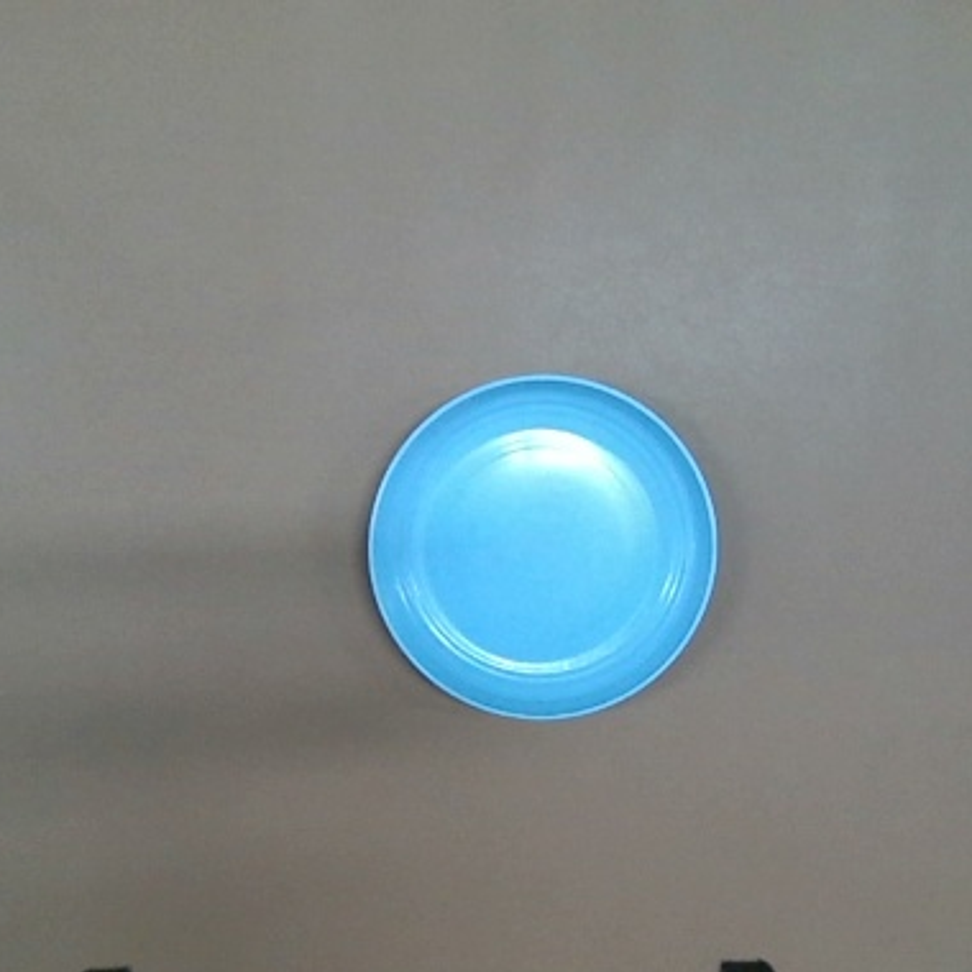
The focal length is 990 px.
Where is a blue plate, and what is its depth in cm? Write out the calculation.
Pixel: (546, 530)
Edge pixels: (369, 547), (714, 547)
Span in pixels = 714 − 369 = 345 px
Real span ≈ 19.6 cm
Depth = focal length × real span / span in pixels = 990 × 19.6 / 345 = 56.2 cm
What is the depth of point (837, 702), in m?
0.60
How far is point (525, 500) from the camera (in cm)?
57.2
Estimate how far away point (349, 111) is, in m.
0.54
